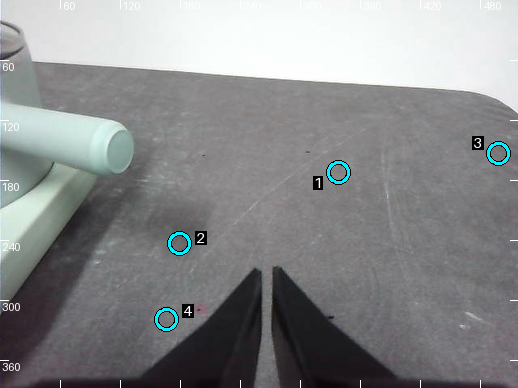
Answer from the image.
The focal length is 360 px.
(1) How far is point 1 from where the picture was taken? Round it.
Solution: 16 in
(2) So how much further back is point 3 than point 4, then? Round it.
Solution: 10 in
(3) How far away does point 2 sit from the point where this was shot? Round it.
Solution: 12 in
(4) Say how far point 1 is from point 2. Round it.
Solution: 8 in
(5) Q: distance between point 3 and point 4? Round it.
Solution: 18 in
